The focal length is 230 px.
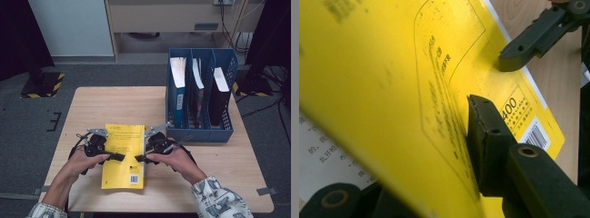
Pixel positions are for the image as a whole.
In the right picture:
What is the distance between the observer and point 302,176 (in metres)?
0.128

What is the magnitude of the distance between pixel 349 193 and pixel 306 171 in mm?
89

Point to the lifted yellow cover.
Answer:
(382,81)

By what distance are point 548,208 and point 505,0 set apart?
13.31 inches

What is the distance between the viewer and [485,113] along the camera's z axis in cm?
9.2

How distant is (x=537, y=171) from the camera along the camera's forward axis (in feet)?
0.209

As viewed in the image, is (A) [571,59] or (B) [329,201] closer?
(B) [329,201]

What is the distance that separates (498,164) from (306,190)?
109 mm

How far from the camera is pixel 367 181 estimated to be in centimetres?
14.2

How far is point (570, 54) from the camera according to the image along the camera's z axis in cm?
36.7

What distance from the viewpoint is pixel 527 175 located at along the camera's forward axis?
62 mm

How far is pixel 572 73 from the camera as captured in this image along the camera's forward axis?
1.130ft

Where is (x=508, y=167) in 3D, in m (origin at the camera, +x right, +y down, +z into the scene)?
(0.020, 0.018, 0.073)

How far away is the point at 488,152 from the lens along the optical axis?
79 mm

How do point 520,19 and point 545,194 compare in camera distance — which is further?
point 520,19

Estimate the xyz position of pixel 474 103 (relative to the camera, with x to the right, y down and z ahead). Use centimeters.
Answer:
(1.3, -0.2, 9.9)

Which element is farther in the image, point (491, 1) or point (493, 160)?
point (491, 1)
